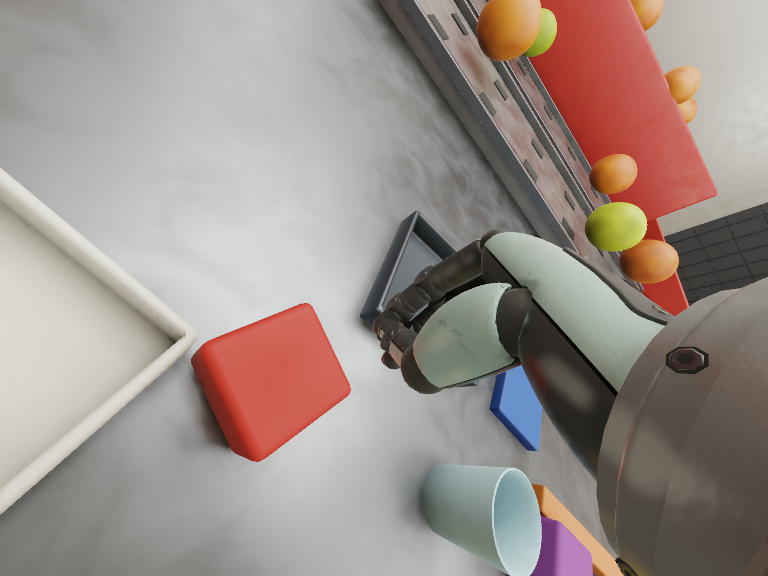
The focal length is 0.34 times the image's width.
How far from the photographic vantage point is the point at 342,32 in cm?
41.3

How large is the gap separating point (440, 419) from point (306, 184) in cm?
27.6

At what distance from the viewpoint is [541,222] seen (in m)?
0.626

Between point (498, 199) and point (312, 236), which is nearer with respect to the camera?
point (312, 236)

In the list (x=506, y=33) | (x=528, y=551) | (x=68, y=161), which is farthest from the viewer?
(x=506, y=33)

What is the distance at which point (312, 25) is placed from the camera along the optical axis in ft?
1.225

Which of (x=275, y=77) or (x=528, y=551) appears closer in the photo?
(x=528, y=551)

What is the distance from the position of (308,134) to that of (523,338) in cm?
32.0

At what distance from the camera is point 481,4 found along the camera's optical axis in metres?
0.899

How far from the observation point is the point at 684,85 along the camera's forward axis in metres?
0.893

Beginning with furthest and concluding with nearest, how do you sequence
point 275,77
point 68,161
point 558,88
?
point 558,88
point 275,77
point 68,161

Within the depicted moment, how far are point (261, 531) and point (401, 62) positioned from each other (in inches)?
25.31

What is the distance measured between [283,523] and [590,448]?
209 mm

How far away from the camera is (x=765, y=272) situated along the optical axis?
7.767ft

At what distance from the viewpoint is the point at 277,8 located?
34.1cm

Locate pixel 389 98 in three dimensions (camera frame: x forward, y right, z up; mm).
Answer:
(437, 8, 289)

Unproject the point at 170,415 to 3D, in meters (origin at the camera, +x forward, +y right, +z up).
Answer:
(0.168, -0.125, -0.075)

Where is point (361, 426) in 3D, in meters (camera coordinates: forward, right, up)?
(0.240, -0.019, -0.116)

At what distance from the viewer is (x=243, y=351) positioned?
15.7 centimetres

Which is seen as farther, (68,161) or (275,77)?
(275,77)

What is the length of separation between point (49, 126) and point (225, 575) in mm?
285

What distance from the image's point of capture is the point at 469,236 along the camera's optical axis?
0.458 metres
